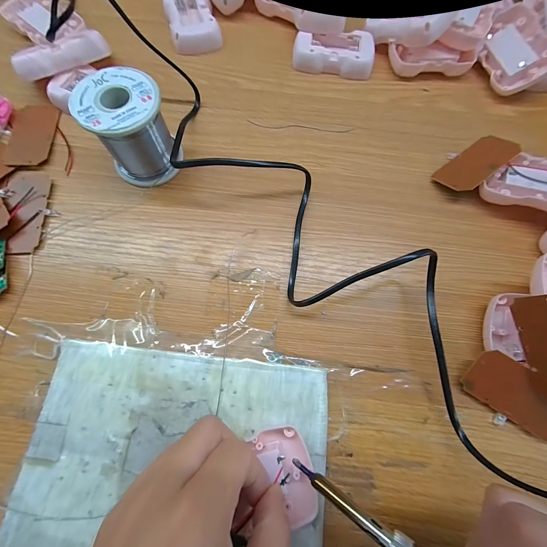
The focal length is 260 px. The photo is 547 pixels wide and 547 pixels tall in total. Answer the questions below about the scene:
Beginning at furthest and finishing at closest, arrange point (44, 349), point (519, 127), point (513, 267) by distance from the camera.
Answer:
1. point (519, 127)
2. point (513, 267)
3. point (44, 349)

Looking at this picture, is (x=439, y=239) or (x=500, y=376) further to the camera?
(x=439, y=239)

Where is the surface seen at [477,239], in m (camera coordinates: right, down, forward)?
(0.186, -0.031, 0.240)

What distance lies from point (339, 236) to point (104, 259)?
203mm

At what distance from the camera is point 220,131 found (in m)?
0.26

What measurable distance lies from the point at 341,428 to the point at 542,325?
154 millimetres

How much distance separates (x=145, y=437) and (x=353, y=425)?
147 mm

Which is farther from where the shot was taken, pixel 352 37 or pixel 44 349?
pixel 352 37

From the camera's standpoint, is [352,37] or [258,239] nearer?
[258,239]

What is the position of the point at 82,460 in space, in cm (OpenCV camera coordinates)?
(-12.7, 12.5, 17.6)

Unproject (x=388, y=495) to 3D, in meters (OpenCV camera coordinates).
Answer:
(0.079, 0.152, 0.180)

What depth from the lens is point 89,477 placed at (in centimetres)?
17.4

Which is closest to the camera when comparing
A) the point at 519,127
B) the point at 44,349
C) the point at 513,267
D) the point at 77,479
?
the point at 77,479

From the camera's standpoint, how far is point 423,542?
171 millimetres

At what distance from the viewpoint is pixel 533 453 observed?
19.0cm

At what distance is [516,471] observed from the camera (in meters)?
0.19

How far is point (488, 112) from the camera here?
0.28 meters

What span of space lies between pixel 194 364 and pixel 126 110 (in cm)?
19.0

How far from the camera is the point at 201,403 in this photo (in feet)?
0.62

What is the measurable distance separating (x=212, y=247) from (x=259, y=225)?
4.5 cm

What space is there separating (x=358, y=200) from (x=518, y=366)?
177 millimetres

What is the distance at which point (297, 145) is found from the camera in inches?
10.34

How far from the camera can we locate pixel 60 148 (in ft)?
0.82
